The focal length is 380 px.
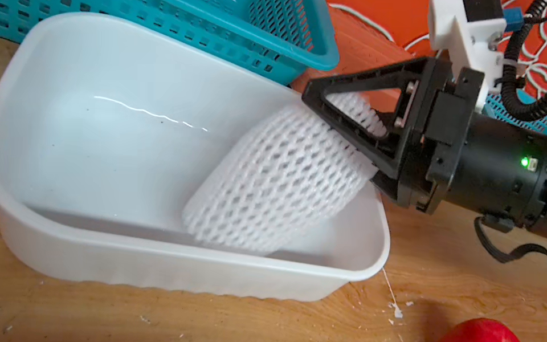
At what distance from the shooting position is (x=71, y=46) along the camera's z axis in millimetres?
269

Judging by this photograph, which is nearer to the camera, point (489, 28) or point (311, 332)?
point (489, 28)

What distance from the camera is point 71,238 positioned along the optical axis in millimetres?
186

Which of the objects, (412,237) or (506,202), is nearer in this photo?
(506,202)

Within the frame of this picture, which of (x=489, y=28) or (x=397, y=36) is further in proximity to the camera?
(x=397, y=36)

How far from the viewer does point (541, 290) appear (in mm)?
466

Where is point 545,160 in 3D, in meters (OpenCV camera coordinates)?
(0.137, -0.005, 0.172)

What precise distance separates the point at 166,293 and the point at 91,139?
114 millimetres

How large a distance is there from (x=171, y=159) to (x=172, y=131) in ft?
0.088

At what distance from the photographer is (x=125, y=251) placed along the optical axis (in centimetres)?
19.6

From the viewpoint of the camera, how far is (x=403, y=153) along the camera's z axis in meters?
0.187

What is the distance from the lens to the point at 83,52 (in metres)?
0.279

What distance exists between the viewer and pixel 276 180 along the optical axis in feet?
0.774

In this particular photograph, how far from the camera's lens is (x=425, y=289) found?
363mm

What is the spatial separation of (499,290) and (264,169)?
1.179ft

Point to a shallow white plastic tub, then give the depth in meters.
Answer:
(170, 265), 0.212 meters

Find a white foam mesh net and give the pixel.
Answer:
(282, 183)

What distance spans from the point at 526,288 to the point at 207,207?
1.444 ft

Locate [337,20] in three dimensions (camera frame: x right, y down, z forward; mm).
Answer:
(88, -185, 500)
